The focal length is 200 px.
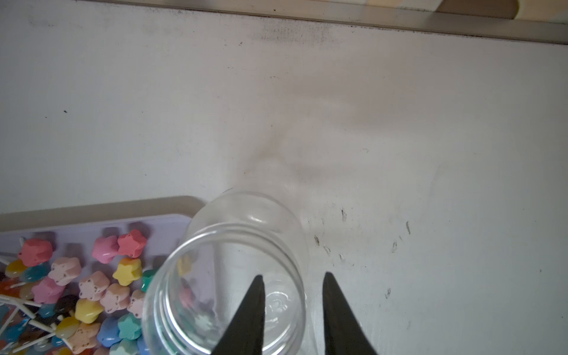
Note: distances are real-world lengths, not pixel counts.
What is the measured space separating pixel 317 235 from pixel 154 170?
7.11 inches

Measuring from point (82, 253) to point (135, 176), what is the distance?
8.5cm

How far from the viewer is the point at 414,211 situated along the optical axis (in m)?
0.215

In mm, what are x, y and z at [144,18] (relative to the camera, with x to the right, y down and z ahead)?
(-153, -153, 210)

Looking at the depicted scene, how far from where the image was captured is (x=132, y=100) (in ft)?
0.675

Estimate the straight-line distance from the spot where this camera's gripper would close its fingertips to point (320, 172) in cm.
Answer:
13.2

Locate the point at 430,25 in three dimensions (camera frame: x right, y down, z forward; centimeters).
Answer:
(16.1, -15.7, 22.6)

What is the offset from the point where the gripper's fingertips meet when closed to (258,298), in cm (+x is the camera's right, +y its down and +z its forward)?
(-1.2, -0.5, -1.8)

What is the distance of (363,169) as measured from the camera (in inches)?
8.41

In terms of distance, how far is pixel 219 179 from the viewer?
0.207 metres

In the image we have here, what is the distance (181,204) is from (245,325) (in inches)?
6.68

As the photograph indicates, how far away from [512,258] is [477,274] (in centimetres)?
4.4

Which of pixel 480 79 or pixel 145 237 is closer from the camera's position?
pixel 145 237

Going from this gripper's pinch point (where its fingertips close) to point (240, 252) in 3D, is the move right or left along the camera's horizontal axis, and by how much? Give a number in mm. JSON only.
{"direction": "left", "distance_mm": 49}

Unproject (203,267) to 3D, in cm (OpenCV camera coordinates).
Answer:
(-8.4, 8.6, 19.4)

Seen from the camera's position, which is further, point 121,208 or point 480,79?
point 480,79

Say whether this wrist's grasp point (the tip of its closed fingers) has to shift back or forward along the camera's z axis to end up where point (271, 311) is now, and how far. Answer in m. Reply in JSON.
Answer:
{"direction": "forward", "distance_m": 0.097}

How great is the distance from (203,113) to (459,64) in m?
0.286

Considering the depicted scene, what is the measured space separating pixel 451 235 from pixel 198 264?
267mm

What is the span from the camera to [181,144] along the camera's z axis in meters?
0.206

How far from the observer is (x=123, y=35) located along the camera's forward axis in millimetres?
208

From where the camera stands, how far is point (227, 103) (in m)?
0.210

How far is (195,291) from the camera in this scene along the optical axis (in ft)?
0.630

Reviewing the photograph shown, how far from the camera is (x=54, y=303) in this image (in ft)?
0.615
